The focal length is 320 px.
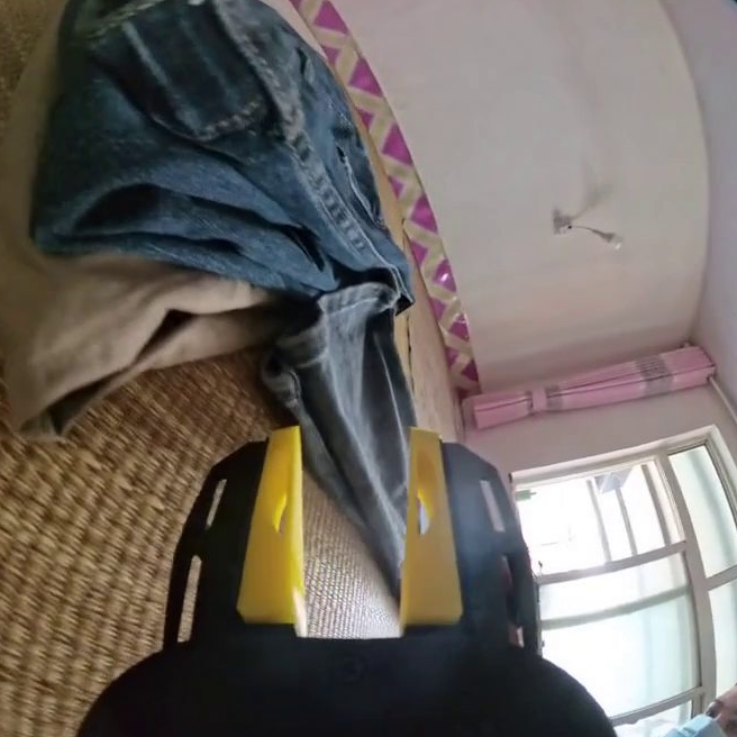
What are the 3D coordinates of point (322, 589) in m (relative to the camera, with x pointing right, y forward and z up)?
(-0.048, 0.280, -0.232)

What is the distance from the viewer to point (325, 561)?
301mm

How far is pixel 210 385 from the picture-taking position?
238 millimetres

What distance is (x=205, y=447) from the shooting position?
0.701 ft

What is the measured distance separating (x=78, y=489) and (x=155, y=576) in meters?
0.071

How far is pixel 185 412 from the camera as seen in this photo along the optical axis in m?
0.207

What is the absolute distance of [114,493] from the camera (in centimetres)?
13.6

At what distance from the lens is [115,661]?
84 millimetres

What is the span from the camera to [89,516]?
0.382 feet

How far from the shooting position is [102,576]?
0.107 metres

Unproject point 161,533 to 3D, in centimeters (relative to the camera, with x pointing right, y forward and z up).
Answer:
(-13.1, 15.3, -9.8)

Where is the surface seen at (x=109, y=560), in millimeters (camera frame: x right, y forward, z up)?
(-144, 115, -98)

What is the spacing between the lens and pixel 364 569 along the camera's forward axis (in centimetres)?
37.1
